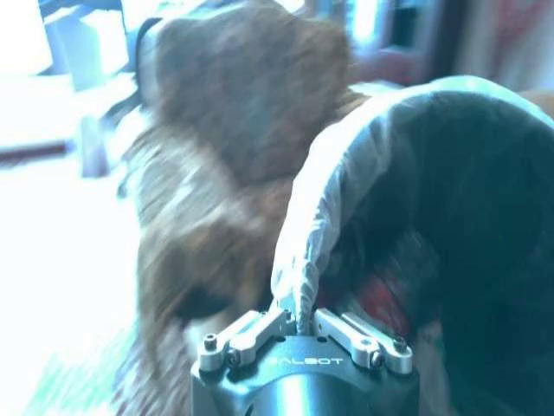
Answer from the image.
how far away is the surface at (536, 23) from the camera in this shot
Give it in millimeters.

1703 mm

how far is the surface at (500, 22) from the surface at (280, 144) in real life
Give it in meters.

1.643 m

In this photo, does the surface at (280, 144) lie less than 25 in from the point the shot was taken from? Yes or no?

no

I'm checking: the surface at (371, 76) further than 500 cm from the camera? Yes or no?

no

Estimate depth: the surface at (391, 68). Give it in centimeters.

219.3 cm

